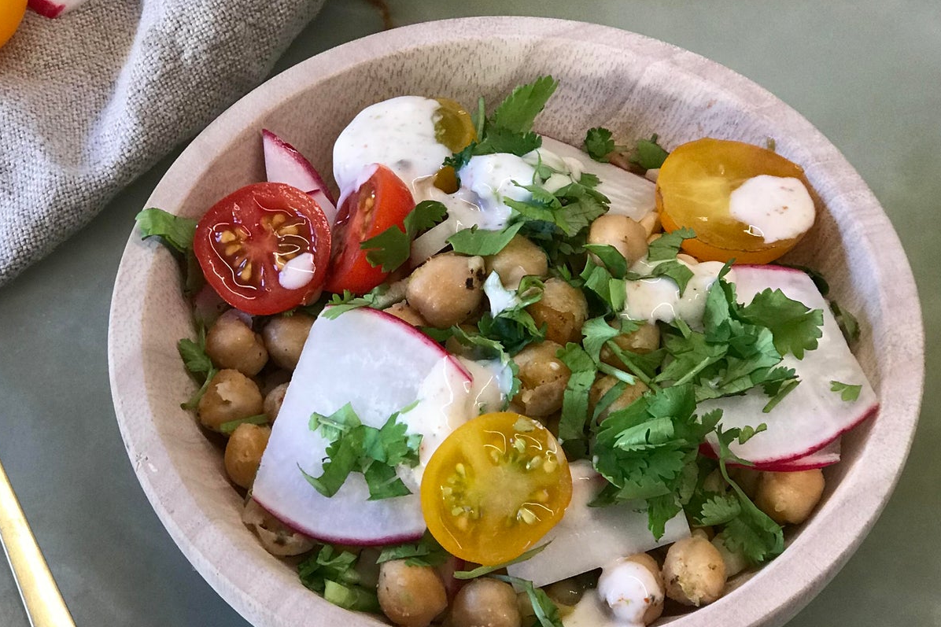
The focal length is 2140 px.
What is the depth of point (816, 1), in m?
0.545
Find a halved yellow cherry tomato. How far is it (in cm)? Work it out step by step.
Position in the image: (495, 487)
Edges: (441, 545), (547, 430)
Span in pixels = √((547 − 441)² + (545 − 430)²) = 156 px
Physical span ≈ 2.9 cm
Depth = focal length × physical span / span in pixels = 2140 × 2.9 / 156 = 39.8 cm
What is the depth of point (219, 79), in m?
0.515
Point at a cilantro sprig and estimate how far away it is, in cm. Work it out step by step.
Position in the image: (363, 452)
Edges: (301, 466), (418, 459)
Span in pixels = √((418 − 301)² + (466 − 459)²) = 117 px
Physical span ≈ 2.2 cm
Depth = focal length × physical span / span in pixels = 2140 × 2.2 / 117 = 40.2 cm
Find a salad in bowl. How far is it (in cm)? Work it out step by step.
Position in the image: (517, 367)
Edges: (183, 336), (876, 399)
Span in pixels = √((876 − 183)² + (399 − 336)²) = 696 px
Physical span ≈ 13.6 cm
Depth = focal length × physical span / span in pixels = 2140 × 13.6 / 696 = 41.8 cm
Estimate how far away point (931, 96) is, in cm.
52.6
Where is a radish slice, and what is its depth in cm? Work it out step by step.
Position in the image: (375, 392)
Edges: (303, 531), (410, 326)
Span in pixels = √((410 − 303)² + (531 − 326)²) = 231 px
Physical span ≈ 4.5 cm
Depth = focal length × physical span / span in pixels = 2140 × 4.5 / 231 = 41.7 cm
